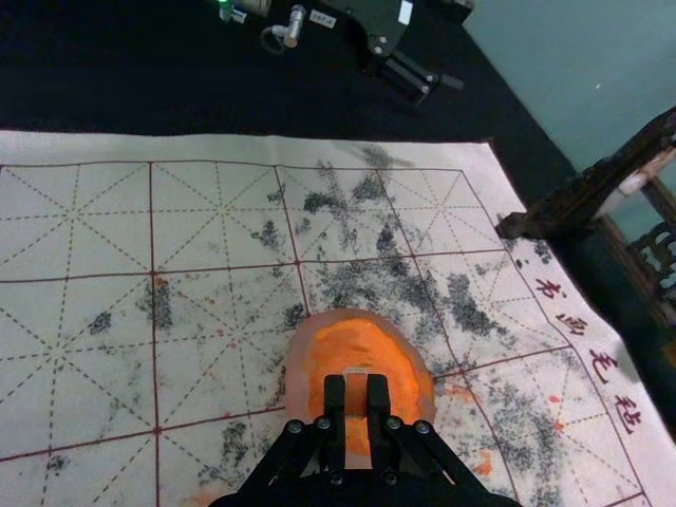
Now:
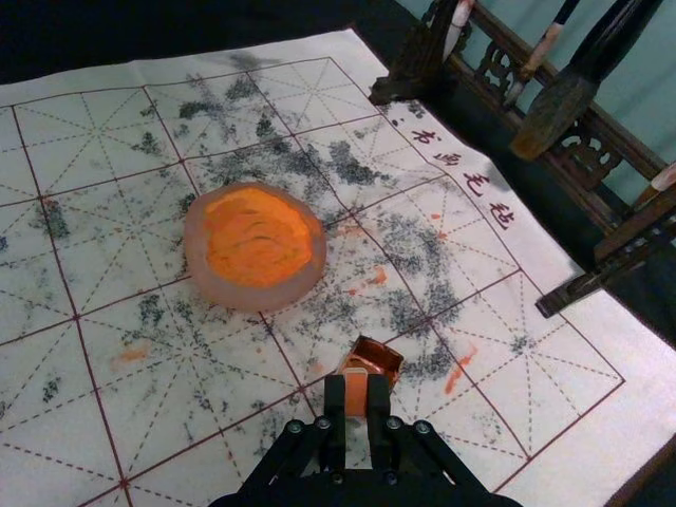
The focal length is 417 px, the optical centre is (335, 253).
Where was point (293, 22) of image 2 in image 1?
[430, 123]
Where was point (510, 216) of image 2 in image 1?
[637, 416]
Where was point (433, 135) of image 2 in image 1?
[558, 289]
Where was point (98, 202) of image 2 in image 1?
[207, 292]
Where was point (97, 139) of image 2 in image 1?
[220, 218]
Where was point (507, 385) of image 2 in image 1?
out of view
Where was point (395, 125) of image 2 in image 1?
[519, 266]
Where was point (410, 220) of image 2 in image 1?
[526, 397]
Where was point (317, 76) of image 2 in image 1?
[446, 190]
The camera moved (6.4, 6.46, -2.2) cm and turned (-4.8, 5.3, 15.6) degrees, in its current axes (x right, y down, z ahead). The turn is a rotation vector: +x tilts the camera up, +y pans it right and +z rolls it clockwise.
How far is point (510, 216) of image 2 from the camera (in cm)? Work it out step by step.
Match in image 1: (637, 416)
Lens distortion: small
With the camera's turn undone = (637, 416) rotated by (4.8, -5.3, -15.6) degrees = (602, 294)
Shift in x = 602 - 510 = 92 px
Pixels from centre = 602 - 335 = 267 px
Depth = (focal length * move right - pixels from centre * move ahead) / shift = (417 * 6.4 - 267 * (-2.2)) / 92 = (2668.8 - (-587.4)) / 92 = 3256.2 / 92 = 35.4 cm
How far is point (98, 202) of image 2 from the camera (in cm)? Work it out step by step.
Match in image 1: (207, 292)
Lens distortion: small
With the camera's turn undone = (207, 292) rotated by (4.8, -5.3, -15.6) degrees = (176, 297)
Shift in y = 297 - 202 = 95 px
Pixels from centre = 297 - 253 = 44 px
Depth = (focal length * move down - pixels from centre * move ahead) / shift = (417 * 6.46 - 44 * (-2.2)) / 95 = (2693.82 - (-96.8)) / 95 = 2790.62 / 95 = 29.4 cm
